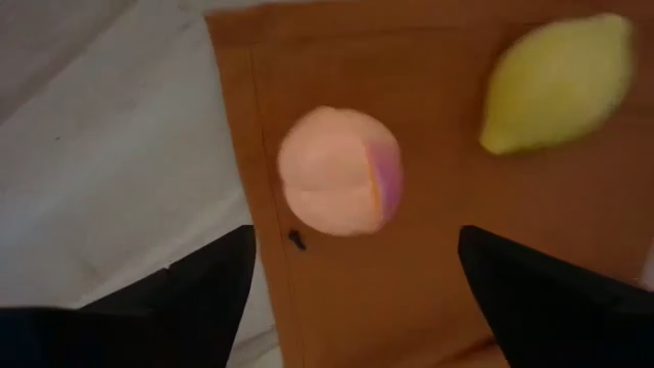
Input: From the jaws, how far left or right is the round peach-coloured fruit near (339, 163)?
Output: Left by 6 mm.
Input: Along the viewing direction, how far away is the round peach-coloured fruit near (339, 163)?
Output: 117 mm.
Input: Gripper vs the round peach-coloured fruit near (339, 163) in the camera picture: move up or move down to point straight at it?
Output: Up.
